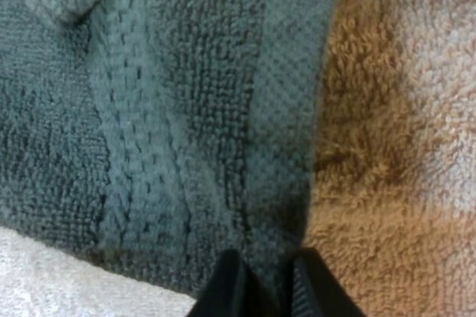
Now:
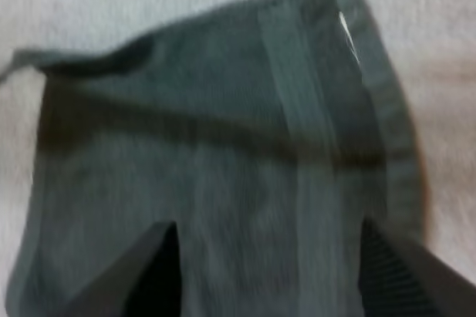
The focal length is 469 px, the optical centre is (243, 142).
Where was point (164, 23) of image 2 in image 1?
out of view
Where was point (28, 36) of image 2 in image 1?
out of view
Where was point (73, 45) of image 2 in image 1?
out of view
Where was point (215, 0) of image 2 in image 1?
out of view
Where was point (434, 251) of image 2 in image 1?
out of view
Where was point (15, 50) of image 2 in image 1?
out of view
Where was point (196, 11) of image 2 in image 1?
out of view
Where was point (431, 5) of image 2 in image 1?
out of view
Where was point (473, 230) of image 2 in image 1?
out of view
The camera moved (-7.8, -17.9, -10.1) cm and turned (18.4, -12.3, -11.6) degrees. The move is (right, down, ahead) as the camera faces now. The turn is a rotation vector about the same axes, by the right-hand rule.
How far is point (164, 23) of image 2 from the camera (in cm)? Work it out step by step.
Same point in image 1: out of view, so can't triangulate
Estimated depth ≈ 35.6 cm
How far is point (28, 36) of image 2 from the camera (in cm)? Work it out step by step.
Same point in image 1: out of view, so can't triangulate
Estimated depth ≈ 40.4 cm
